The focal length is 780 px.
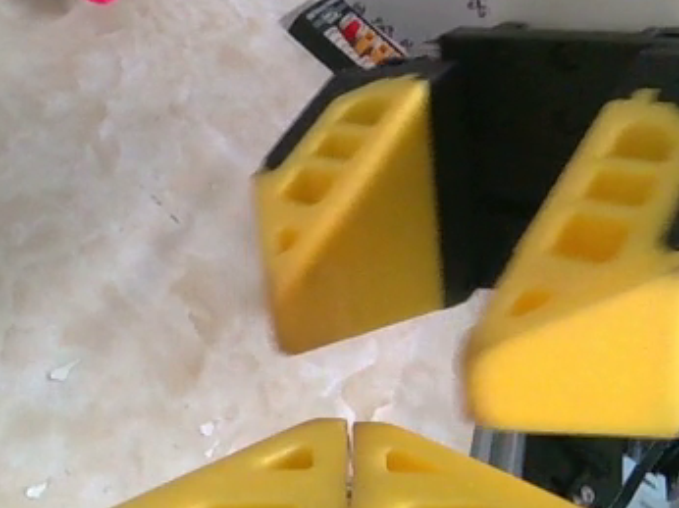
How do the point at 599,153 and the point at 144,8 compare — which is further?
the point at 144,8

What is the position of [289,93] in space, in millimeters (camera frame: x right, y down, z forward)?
(-36, -117, 552)

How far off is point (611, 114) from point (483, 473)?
8.4 cm

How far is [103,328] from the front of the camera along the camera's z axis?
0.37m

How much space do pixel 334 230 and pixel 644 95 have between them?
6.3 centimetres

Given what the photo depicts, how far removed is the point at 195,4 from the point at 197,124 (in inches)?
4.77

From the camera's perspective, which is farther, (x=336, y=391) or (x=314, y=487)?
(x=336, y=391)

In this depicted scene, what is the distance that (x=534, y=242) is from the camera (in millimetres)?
124

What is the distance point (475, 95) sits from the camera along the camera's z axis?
18.1 cm

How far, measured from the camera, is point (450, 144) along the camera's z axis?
0.18m

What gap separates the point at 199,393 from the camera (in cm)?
38.3

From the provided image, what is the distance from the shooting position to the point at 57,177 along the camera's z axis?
1.330 feet

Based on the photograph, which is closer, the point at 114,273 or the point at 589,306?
the point at 589,306

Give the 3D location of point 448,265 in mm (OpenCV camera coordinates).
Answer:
(27, 3, 190)

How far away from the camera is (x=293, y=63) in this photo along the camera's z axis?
57.6cm

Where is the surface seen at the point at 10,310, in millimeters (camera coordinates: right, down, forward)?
(-149, 25, 353)

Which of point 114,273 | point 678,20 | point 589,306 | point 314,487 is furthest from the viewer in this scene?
point 114,273

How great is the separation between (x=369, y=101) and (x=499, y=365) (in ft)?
0.25

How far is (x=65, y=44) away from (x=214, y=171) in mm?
119

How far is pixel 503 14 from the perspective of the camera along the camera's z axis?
18.9 centimetres

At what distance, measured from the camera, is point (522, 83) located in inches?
6.79

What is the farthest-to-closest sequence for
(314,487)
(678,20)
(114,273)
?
(114,273)
(678,20)
(314,487)

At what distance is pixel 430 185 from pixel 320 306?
44mm
